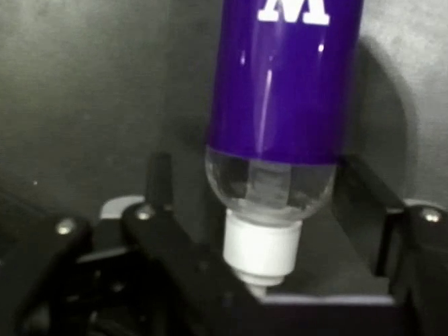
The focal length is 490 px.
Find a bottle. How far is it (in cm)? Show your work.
Pixel: (291, 70)
Edges: (215, 71), (347, 86)
Apparent span = sqrt((347 - 215)**2 + (86 - 71)**2) = 133 px
Actual span ~ 4.0 cm
Depth = focal length * actual span / apparent span = 490 * 4.0 / 133 = 14.7 cm
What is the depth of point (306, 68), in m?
0.143
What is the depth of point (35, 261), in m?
0.102
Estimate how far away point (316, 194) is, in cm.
15.4
